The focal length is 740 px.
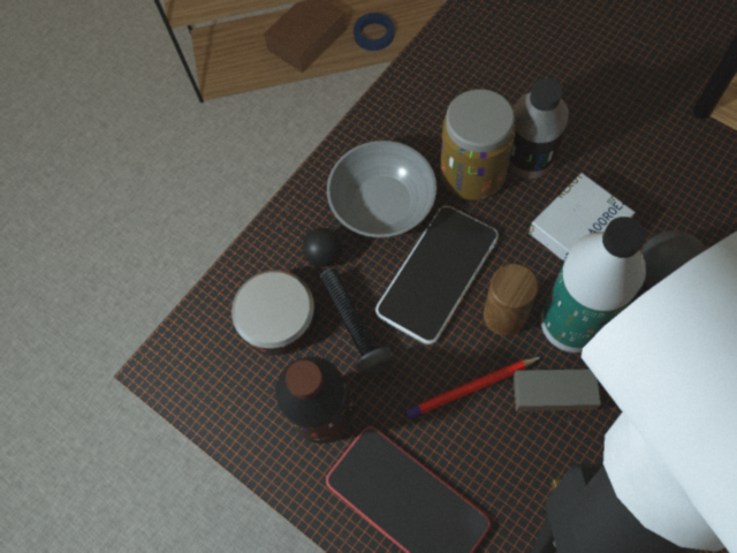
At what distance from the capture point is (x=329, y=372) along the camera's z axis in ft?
2.114

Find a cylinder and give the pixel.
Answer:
(510, 298)

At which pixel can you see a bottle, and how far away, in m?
(314,399), 0.626 m

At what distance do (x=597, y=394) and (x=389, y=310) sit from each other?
0.221m

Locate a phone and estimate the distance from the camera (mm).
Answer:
(437, 274), 782 mm

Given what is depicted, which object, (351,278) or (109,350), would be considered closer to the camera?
(351,278)

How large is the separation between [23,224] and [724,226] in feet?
5.548

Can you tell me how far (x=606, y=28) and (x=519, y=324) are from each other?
0.415m

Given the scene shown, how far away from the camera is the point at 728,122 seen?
0.835 metres

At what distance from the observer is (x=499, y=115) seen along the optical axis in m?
0.731

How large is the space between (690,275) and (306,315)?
504 millimetres

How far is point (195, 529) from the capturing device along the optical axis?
1581 mm

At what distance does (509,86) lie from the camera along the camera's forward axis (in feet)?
2.881

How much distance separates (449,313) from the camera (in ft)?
2.507

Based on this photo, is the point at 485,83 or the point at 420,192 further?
the point at 485,83

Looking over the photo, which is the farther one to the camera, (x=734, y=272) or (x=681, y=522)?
(x=681, y=522)

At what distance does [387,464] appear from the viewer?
70.9cm

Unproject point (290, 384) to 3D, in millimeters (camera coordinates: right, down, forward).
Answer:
(-65, 90, 613)

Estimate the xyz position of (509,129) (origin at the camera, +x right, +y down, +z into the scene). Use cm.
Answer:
(13.9, -14.5, 72.5)

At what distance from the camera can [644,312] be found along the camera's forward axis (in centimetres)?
28.4
